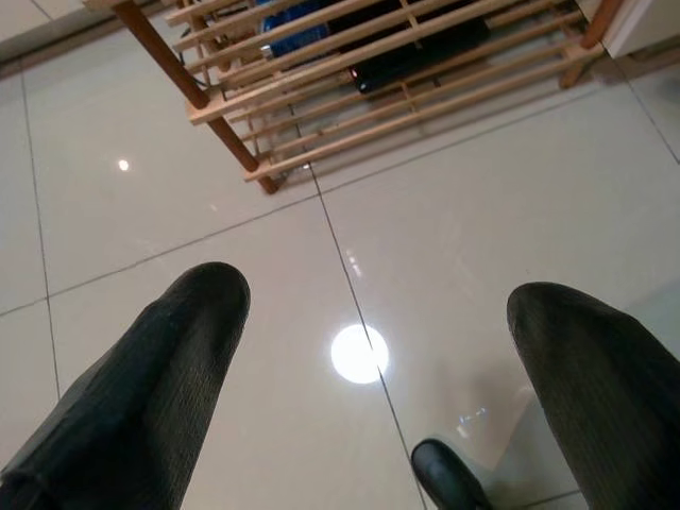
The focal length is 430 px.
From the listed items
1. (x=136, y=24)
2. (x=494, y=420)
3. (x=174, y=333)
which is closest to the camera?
(x=174, y=333)

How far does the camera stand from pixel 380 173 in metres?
0.772

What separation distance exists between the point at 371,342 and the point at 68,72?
0.888 m

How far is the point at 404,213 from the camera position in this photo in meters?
0.746

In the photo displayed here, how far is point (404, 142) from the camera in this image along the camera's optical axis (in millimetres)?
777

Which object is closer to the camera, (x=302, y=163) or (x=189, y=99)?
(x=189, y=99)

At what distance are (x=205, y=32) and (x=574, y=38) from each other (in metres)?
0.594

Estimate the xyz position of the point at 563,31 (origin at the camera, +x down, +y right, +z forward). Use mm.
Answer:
(-390, 383, 738)

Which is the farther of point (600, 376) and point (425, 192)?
point (425, 192)

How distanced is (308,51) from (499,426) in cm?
59.0

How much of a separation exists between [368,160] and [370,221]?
11.6cm

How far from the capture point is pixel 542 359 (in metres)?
0.089

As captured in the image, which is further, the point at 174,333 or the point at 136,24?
the point at 136,24

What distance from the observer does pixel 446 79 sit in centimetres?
77.4

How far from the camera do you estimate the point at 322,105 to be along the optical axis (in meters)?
0.782

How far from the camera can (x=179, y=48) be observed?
516 millimetres

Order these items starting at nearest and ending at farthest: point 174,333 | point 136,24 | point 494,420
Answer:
1. point 174,333
2. point 136,24
3. point 494,420

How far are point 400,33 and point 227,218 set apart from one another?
1.471 ft

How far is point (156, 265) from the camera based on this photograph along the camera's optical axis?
818 mm

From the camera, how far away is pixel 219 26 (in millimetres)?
528

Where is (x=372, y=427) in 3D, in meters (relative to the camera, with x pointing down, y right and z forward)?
(0.272, 0.045, 0.674)

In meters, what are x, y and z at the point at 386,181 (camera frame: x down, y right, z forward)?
(-0.132, 0.076, 0.767)

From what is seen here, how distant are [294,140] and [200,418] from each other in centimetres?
70.4
